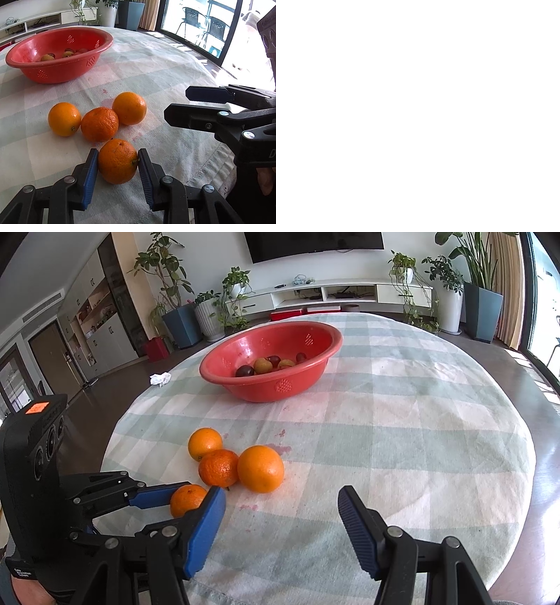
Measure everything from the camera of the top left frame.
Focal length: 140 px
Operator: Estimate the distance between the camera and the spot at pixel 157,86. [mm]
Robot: 238
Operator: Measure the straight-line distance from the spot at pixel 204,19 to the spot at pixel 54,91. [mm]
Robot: 2622
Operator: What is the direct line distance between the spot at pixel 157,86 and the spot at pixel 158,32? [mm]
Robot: 2671
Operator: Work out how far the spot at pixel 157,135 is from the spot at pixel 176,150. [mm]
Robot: 30
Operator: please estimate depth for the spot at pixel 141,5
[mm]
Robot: 1792
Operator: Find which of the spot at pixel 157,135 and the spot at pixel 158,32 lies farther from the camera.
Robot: spot at pixel 158,32
